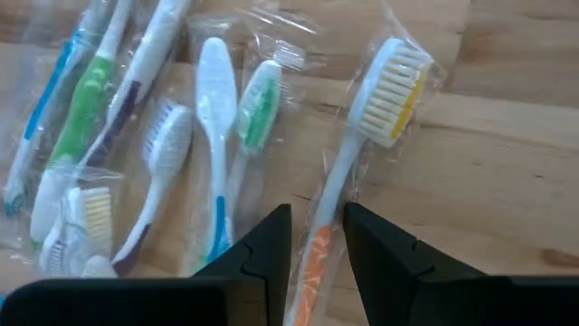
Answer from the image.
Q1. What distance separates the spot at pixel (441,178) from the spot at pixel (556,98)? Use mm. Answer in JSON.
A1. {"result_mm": 36}

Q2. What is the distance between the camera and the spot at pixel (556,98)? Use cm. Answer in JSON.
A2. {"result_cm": 7.8}

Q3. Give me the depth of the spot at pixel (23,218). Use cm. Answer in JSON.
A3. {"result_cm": 15.7}

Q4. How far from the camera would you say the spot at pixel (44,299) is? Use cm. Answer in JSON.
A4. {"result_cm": 3.4}

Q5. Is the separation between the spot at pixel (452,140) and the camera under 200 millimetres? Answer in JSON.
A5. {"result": true}

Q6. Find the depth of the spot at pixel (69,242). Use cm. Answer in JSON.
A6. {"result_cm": 13.0}

